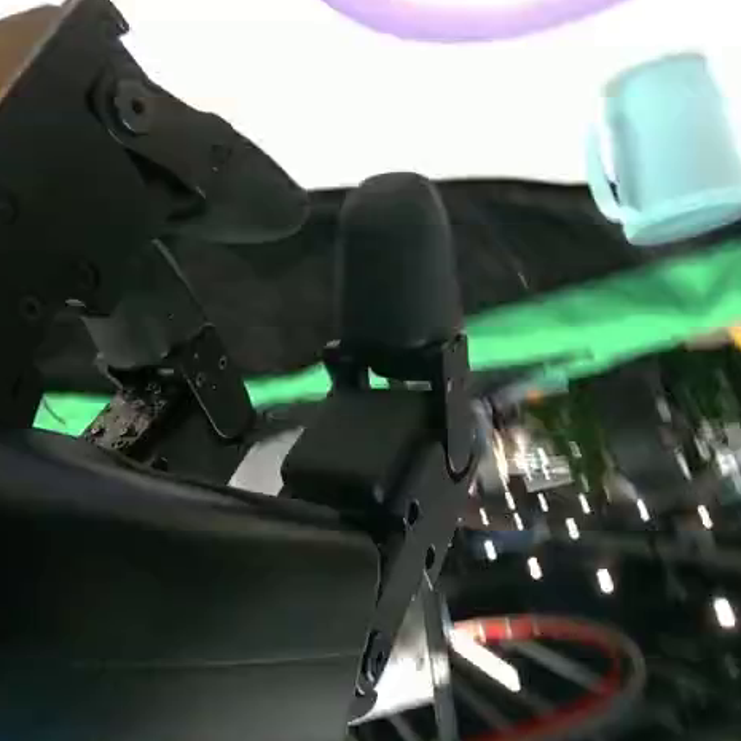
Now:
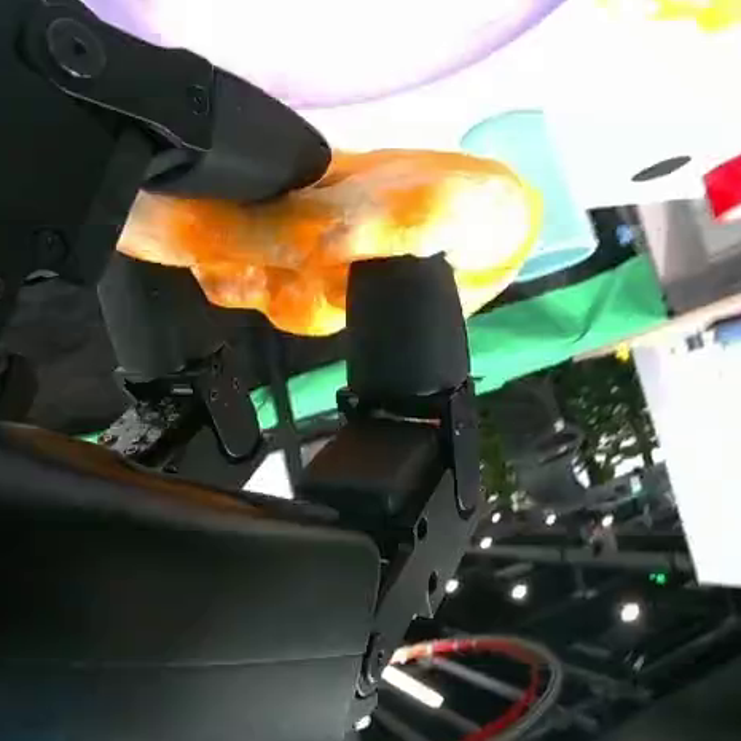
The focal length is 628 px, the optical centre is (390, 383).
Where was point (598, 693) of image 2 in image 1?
[685, 694]
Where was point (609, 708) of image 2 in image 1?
[696, 710]
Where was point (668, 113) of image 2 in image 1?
out of view
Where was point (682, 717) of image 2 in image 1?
out of view
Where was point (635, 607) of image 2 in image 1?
[731, 610]
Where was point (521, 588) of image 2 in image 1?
[609, 581]
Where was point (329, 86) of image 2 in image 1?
[495, 14]
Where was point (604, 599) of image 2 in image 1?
[698, 599]
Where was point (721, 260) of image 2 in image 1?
out of view
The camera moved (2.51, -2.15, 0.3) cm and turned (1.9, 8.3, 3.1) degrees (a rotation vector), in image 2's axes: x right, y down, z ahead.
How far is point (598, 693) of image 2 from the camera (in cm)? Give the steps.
Match in image 1: (685, 694)
Lens distortion: small
Corrected for the turn = (685, 694) rotated by (-1.9, -8.3, -3.1) degrees = (600, 688)
Parallax in y = 688 - 693 = -5 px, too small to triangulate
Depth ≈ 322.5 cm
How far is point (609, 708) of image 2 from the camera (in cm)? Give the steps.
Match in image 1: (696, 710)
Lens distortion: small
Corrected for the turn = (696, 710) rotated by (-1.9, -8.3, -3.1) degrees = (611, 703)
Parallax in y = 703 - 708 = -5 px, too small to triangulate
Depth ≈ 311.4 cm
